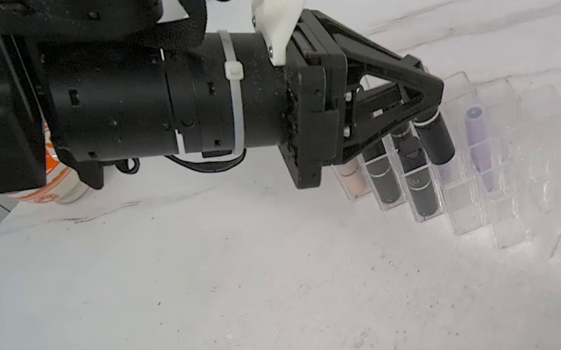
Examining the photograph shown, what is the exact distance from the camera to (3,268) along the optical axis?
64.3 cm

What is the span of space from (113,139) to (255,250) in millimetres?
240

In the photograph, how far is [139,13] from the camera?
23.5 cm

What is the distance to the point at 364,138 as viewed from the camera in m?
0.271

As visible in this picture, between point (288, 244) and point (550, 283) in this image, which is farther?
point (288, 244)

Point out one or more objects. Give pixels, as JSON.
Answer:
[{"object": "pale pink lipstick", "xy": [353, 181]}, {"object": "lavender lipstick", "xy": [477, 138]}]

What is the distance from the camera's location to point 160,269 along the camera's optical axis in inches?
20.28

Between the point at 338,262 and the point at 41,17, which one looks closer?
the point at 41,17

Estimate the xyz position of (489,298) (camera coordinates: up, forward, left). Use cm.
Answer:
(-9.0, 32.1, -16.4)

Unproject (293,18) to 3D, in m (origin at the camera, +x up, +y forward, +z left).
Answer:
(0.068, 0.238, -0.010)

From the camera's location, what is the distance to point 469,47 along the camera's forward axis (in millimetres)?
517

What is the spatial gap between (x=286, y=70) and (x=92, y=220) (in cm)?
44.9

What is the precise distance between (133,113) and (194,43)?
0.043 m

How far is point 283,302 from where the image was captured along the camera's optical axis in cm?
41.3

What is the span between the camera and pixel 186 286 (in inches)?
18.98

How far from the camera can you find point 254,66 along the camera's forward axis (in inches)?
9.86
